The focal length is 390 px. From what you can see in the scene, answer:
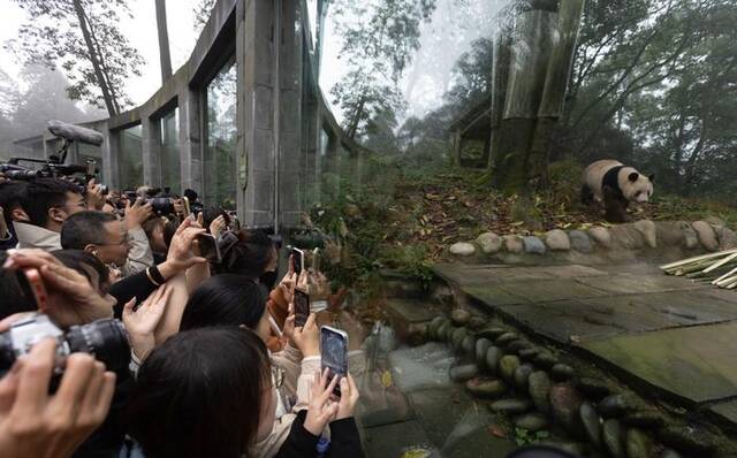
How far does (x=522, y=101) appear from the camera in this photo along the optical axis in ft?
16.9

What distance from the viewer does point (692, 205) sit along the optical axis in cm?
512

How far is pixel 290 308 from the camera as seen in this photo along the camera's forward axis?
2.01 m

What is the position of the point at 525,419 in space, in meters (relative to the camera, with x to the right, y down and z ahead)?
(0.86, 1.04, 2.13)

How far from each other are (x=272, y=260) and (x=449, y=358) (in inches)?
61.9

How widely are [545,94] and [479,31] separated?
1629 mm

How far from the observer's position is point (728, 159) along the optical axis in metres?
4.85

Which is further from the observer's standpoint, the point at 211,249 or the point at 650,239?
the point at 650,239

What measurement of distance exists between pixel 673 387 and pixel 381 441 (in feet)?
4.95

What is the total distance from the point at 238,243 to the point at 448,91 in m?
4.82

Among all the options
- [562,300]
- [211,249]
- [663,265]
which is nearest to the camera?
[211,249]

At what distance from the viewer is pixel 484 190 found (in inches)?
217

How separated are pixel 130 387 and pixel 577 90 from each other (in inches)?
237

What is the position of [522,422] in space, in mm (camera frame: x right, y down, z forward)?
(840, 1061, 2127)

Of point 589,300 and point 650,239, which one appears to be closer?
point 589,300

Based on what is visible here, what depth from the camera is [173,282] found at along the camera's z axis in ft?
5.67

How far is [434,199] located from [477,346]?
9.88 ft

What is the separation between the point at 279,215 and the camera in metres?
5.36

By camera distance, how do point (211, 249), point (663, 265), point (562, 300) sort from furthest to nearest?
1. point (663, 265)
2. point (562, 300)
3. point (211, 249)

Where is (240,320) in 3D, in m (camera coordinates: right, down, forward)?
(-0.49, 0.35, 1.50)

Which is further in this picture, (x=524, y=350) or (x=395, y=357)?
(x=395, y=357)

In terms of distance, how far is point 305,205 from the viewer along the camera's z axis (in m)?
5.77

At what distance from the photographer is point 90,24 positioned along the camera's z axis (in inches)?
520
